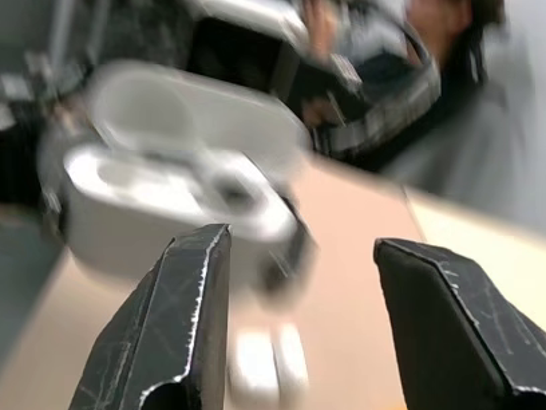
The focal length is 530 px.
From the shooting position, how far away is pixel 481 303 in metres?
0.069

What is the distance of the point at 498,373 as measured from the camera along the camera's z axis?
2.39 inches

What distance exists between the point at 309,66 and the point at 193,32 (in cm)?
4.5

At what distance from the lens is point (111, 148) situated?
0.547ft

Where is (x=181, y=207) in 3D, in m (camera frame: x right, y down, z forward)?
(-0.026, 0.001, 0.150)

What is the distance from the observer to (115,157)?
0.162m

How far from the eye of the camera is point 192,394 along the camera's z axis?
0.189 feet

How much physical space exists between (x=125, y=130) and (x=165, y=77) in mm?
23

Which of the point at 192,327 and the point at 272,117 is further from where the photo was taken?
the point at 272,117

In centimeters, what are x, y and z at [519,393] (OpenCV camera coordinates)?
(2.8, 2.1, 5.8)

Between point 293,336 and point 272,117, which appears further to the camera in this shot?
point 293,336

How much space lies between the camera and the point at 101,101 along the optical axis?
171 mm

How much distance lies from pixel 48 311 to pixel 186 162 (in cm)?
23.8

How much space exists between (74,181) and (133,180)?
1.8cm

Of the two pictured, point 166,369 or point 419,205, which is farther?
point 419,205

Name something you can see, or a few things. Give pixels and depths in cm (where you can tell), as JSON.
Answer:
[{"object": "case", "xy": [171, 181], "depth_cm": 16.0}, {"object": "person", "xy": [458, 66]}]

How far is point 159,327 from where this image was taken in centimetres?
6.3

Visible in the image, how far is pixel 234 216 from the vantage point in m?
0.156
